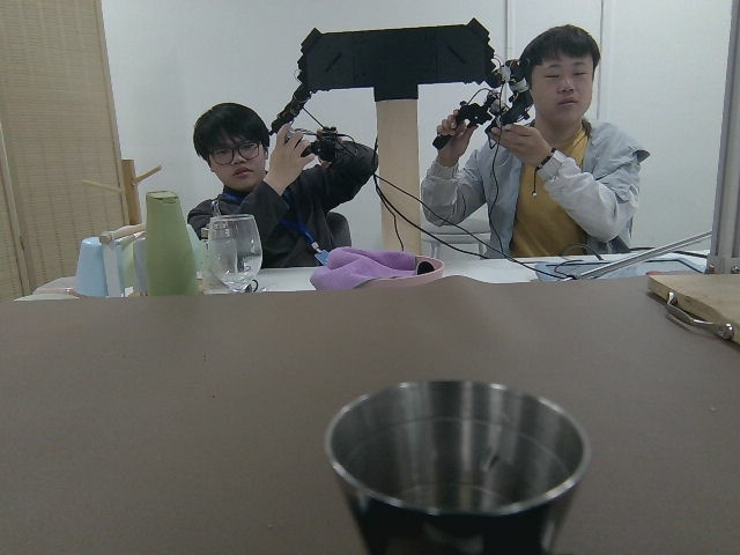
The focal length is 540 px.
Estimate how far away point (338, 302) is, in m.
0.638
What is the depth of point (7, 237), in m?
1.775
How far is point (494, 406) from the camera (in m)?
0.115
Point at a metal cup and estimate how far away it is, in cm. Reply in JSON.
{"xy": [448, 467], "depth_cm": 11.8}
